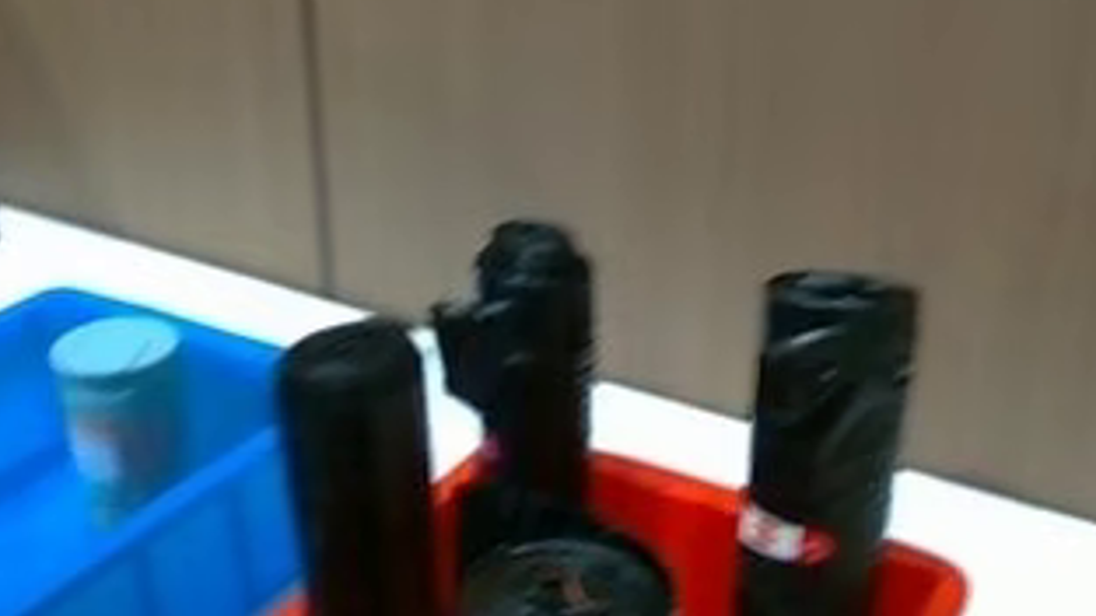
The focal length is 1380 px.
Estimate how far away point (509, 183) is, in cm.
67.4
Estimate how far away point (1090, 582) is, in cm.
54.4
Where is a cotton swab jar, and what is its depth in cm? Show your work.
Pixel: (110, 407)
Edges: (68, 427), (184, 402)
Size in the image = sqrt((184 - 68)^2 + (427 - 402)^2) = 119 px
Real size: about 4.4 cm
Depth = focal length * real size / size in the image = 1380 * 4.4 / 119 = 51.0 cm
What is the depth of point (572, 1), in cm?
61.8
